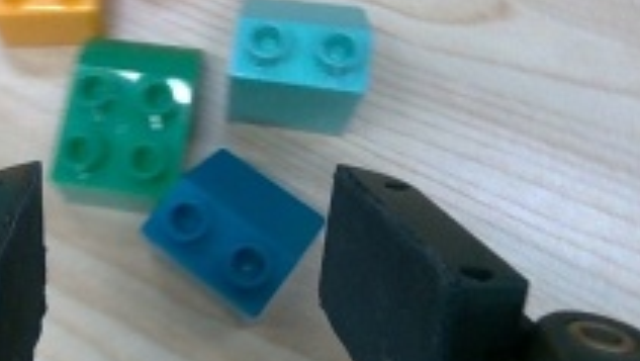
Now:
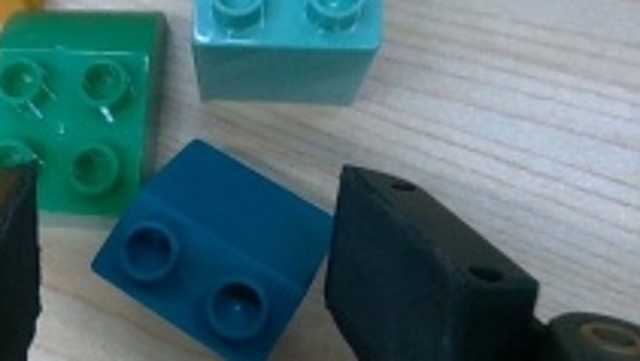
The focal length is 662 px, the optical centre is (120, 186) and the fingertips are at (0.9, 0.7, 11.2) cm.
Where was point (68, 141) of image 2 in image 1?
[125, 138]
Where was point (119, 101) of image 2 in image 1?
[169, 112]
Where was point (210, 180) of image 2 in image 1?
[232, 178]
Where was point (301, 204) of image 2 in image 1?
[300, 205]
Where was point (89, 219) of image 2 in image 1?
[137, 197]
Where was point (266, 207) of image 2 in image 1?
[272, 201]
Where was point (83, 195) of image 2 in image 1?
[136, 179]
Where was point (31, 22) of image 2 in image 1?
[102, 47]
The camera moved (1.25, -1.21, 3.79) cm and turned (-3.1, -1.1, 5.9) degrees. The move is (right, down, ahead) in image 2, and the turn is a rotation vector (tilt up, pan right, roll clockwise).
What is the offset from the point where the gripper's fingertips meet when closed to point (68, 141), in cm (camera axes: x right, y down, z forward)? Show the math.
Same point in image 1: (125, 138)
Lens distortion: small
With the camera's turn undone = (125, 138) rotated by (3.1, 1.1, -5.9) degrees = (131, 101)
Parallax in x = 131 - 68 = 63 px
Pixels from centre = 131 - 120 = 11 px
Depth = (focal length × move right - pixels from centre × move ahead) / parallax = (662 × 1.25 - 11 × 3.79) / 63 = (827.5 - 41.69) / 63 = 785.81 / 63 = 12.5 cm
Right of the camera = (x - centre x) × depth / focal length = (68 - 120) × 12.5 / 662 = -1.0 cm
Down from the camera = (y - centre y) × depth / focal length = (141 - 186) × 12.5 / 662 = -0.8 cm
From the fingertips = (right, down, depth) - fingertips = (-1.0, -0.8, 12.5) - (0.9, 0.7, 11.2) = (-1.9, -1.5, 1.3) cm
Would closing now pinch that exact spot? no
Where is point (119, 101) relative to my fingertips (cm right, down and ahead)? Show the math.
Same point in image 1: (169, 112)
Lens distortion: small
With the camera's turn undone = (169, 112) rotated by (3.1, 1.1, -5.9) degrees = (172, 70)
Parallax in x = 172 - 119 = 53 px
Pixels from centre = 172 - 120 = 52 px
Depth = (focal length × move right - pixels from centre × move ahead) / parallax = (662 × 1.25 - 52 × 3.79) / 53 = (827.5 - 197.08) / 53 = 630.42 / 53 = 11.9 cm
Right of the camera = (x - centre x) × depth / focal length = (119 - 120) × 11.9 / 662 = 0.0 cm
Down from the camera = (y - centre y) × depth / focal length = (101 - 186) × 11.9 / 662 = -1.5 cm
From the fingertips = (right, down, depth) - fingertips = (0.0, -1.5, 11.9) - (0.9, 0.7, 11.2) = (-0.9, -2.2, 0.7) cm
Would closing now pinch that exact spot? no
